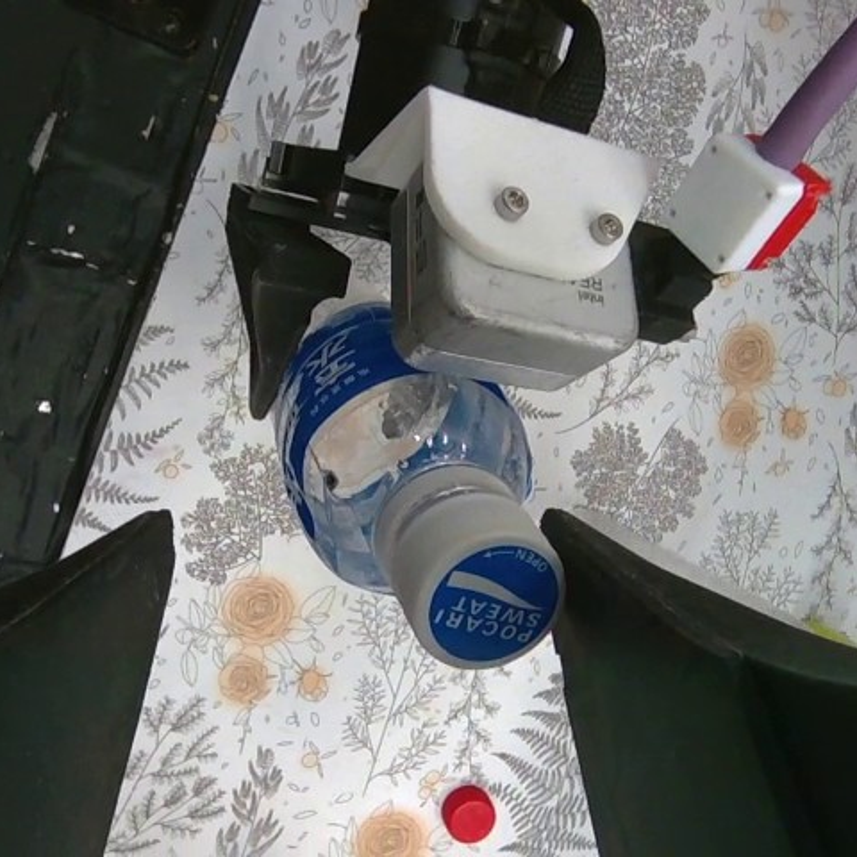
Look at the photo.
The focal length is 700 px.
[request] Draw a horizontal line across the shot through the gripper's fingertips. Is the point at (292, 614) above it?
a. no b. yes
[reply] a
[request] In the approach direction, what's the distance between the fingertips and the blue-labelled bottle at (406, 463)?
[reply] 12 mm
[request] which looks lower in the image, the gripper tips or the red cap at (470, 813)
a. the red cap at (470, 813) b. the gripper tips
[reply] a
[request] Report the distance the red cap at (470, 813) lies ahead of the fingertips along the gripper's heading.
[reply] 15 mm
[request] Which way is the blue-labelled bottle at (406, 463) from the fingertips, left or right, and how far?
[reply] right: 11 mm
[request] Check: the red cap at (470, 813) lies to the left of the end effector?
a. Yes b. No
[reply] b
